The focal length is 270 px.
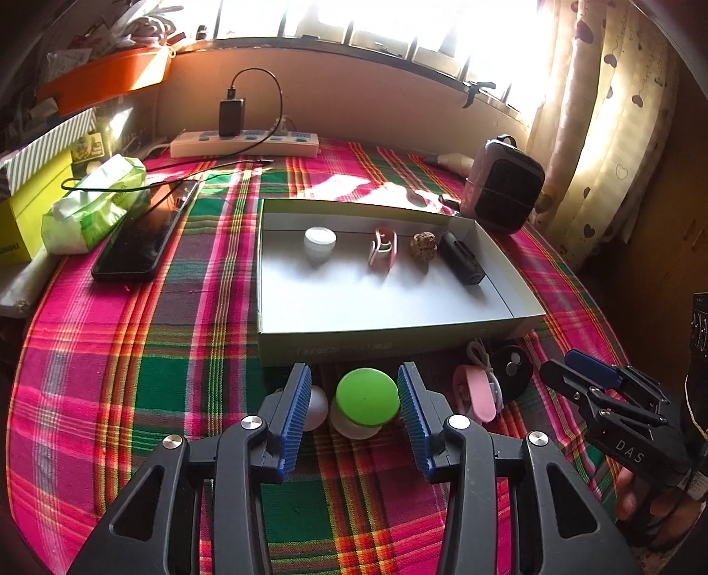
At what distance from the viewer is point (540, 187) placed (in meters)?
0.310

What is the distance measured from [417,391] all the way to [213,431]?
0.114m

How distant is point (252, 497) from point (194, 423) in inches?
4.10

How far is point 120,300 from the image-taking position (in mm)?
158

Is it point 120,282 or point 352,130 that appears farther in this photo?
point 352,130

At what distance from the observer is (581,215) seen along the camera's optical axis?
656 mm

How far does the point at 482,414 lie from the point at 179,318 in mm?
213

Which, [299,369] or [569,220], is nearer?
[299,369]

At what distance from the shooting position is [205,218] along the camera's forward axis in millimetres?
241

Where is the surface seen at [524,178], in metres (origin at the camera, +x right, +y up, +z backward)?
(0.242, 0.173, -0.304)

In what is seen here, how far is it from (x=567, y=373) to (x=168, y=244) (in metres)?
0.341

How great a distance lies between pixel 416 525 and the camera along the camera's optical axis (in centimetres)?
11.3

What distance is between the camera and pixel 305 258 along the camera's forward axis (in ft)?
0.758

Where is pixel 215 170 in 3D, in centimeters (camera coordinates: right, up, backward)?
(-19.6, 18.4, -31.8)

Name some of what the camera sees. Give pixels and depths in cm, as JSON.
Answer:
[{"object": "green-lidded jar", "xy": [366, 401], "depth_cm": 13.0}, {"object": "tray", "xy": [389, 343], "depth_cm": 16.5}]

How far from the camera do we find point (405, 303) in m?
0.224

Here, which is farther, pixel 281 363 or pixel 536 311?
pixel 536 311

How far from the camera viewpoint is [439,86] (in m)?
0.452
